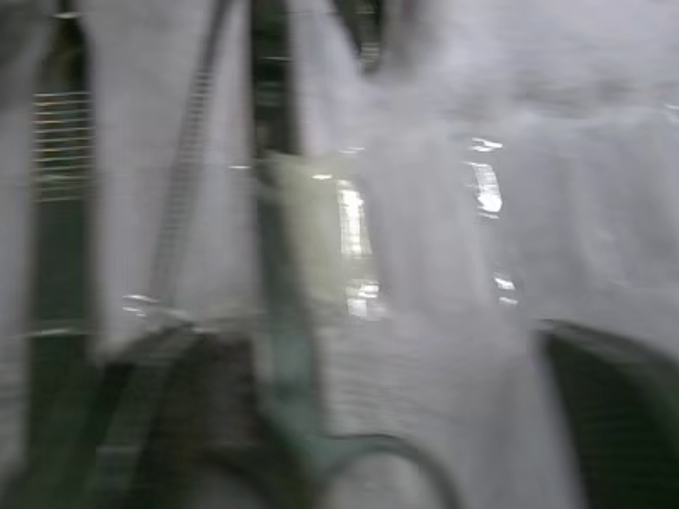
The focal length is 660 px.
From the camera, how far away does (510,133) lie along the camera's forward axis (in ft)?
0.430

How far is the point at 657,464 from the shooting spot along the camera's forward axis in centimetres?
7.2

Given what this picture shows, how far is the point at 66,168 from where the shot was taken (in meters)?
0.117

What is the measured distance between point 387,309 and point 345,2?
0.198 feet

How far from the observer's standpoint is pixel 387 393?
10.5cm

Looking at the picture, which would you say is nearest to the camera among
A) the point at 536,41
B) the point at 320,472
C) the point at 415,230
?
the point at 320,472

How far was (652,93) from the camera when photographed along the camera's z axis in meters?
0.139

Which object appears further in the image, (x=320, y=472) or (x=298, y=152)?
(x=298, y=152)

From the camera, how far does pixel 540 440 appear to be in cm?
10.4

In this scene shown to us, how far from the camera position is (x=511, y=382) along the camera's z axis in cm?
10.8

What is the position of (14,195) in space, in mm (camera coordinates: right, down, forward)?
(-57, -10, 114)

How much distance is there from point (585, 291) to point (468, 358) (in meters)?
0.026

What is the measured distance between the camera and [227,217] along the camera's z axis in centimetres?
11.6

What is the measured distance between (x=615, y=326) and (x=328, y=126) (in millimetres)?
63

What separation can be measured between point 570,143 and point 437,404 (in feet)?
0.197

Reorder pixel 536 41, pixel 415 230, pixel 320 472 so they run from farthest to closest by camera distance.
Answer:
pixel 536 41 → pixel 415 230 → pixel 320 472

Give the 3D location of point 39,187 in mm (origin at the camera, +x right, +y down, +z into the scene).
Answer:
(-53, -12, 115)

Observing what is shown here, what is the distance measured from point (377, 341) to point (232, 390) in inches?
0.98

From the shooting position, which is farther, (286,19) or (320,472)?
(286,19)

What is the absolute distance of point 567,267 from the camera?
119mm

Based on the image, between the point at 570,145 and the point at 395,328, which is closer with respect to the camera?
the point at 395,328

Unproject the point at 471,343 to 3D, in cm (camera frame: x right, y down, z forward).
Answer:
(2.2, 1.5, 11.0)

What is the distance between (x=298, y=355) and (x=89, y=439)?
45 mm
